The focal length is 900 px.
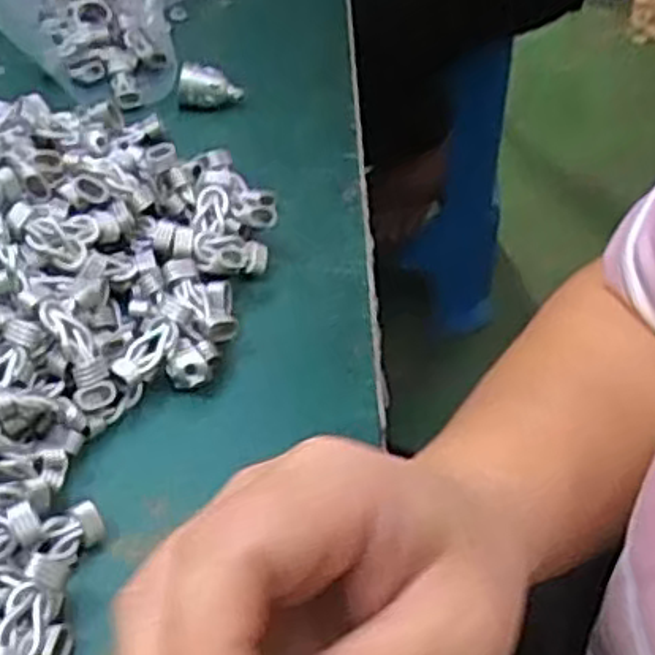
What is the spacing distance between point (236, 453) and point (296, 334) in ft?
0.233

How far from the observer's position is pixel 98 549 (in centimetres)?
30.9

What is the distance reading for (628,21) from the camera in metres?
1.934

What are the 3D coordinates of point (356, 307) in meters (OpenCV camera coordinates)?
(0.012, -0.008, 0.419)

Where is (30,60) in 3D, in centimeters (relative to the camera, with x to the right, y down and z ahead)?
(-19.3, -17.2, 57.9)

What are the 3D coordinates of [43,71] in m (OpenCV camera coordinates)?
(-0.179, -0.160, 0.564)

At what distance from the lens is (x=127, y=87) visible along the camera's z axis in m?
0.547

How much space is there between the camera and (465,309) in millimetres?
1454

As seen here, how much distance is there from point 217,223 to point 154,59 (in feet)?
0.627

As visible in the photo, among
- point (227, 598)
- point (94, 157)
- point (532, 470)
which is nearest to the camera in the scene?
point (227, 598)

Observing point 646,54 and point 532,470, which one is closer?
point 532,470

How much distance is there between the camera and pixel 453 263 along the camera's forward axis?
1393 mm

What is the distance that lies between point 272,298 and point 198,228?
0.047m

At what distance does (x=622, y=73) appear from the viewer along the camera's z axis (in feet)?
6.372

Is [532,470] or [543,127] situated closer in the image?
[532,470]

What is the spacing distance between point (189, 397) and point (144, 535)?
0.071 meters

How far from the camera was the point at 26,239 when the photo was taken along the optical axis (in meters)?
0.375

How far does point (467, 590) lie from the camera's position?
0.650 feet

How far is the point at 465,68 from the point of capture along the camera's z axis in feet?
3.847

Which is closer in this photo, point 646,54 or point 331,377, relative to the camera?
point 331,377

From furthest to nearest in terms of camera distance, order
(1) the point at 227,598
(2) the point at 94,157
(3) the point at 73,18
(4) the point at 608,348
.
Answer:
(3) the point at 73,18, (2) the point at 94,157, (4) the point at 608,348, (1) the point at 227,598

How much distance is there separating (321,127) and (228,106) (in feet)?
0.188

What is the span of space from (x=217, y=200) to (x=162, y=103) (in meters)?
0.136
